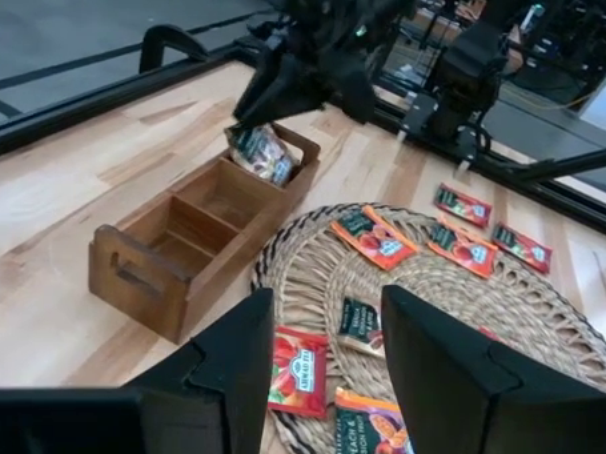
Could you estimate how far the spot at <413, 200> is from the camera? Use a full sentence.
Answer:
The camera is separated from the spot at <413, 200> by 0.557 metres.
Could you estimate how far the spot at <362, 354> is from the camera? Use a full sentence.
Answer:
The camera is separated from the spot at <362, 354> by 0.332 metres.
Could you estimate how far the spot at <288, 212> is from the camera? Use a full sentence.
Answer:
The camera is separated from the spot at <288, 212> by 0.427 metres.
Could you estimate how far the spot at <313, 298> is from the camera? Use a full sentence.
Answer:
The camera is separated from the spot at <313, 298> by 0.363 metres.
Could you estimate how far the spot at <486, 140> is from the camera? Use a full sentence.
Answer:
The camera is separated from the spot at <486, 140> by 0.713 metres.
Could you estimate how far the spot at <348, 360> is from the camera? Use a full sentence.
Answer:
The camera is separated from the spot at <348, 360> by 0.324 metres.
